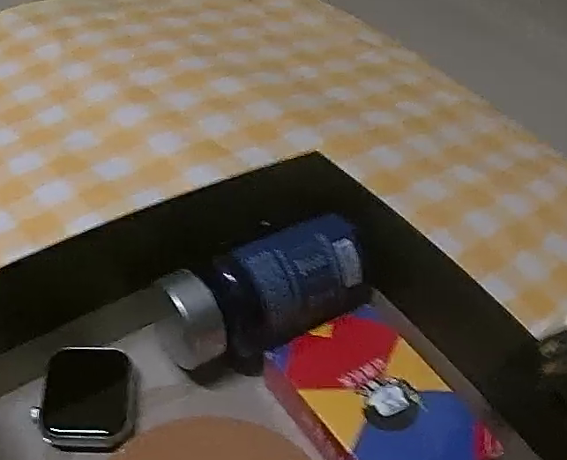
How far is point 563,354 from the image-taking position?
17.9cm

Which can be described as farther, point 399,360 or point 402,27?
point 402,27

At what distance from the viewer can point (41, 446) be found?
21.7cm

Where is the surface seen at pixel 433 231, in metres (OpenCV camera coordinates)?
(0.081, -0.002, 0.353)

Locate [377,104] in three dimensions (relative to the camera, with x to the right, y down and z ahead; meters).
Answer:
(0.068, -0.092, 0.464)

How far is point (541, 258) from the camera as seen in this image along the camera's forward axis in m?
0.356

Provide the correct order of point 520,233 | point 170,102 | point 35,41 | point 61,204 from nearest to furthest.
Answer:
point 61,204
point 520,233
point 170,102
point 35,41

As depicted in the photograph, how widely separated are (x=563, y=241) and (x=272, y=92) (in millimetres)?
212

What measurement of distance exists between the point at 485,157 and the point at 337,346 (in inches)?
9.32

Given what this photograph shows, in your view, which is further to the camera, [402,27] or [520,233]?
[402,27]

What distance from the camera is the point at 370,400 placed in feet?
0.756

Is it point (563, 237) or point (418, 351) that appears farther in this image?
point (563, 237)

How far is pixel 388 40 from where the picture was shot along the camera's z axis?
1.871 ft

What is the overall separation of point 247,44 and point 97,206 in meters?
0.236

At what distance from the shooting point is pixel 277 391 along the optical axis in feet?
0.797

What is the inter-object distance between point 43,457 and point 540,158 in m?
0.384

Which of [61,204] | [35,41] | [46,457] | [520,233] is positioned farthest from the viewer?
[35,41]

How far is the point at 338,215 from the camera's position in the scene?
0.279 m

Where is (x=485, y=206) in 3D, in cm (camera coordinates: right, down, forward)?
(12.0, -1.8, 38.3)

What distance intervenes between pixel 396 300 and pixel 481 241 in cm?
10.7

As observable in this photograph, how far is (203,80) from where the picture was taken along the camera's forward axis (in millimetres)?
450

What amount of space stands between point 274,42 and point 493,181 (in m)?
0.216

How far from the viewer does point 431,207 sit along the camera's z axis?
0.371m
